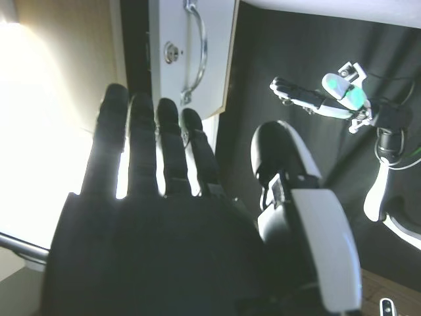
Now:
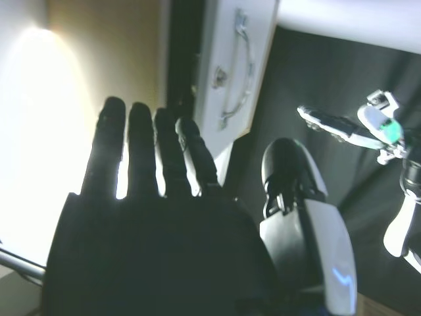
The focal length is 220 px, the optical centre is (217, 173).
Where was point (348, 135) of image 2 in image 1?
[317, 107]
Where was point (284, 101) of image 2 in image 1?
[266, 82]
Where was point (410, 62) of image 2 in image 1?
[383, 33]
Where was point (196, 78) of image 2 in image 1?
[149, 54]
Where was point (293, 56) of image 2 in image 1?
[271, 36]
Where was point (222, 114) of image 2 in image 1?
[183, 89]
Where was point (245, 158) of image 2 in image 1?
[233, 142]
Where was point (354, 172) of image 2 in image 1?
[337, 146]
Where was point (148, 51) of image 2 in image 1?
[105, 33]
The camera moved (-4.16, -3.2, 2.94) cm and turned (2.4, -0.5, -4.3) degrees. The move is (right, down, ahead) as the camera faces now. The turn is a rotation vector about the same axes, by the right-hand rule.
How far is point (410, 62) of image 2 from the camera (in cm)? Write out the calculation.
Same point in image 1: (383, 33)
Lens distortion: too large to triangulate
Depth by eye ≈ 74.1 cm
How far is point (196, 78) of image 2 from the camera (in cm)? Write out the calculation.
Same point in image 1: (149, 54)
Lens distortion: small
With the camera's turn undone = (149, 54) rotated by (-2.4, 0.5, 4.3) degrees = (161, 61)
Disparity in x = 161 − 196 = -35 px
Pixels from centre = 161 − 217 = -56 px
Depth = (focal length × move right − pixels from centre × move ahead) ÷ disparity = (220 × (-4.16) − (-56) × 2.94) ÷ (-35) = (-915.2 − (-164.64)) ÷ (-35) = -750.56 ÷ (-35) = 21.4 cm
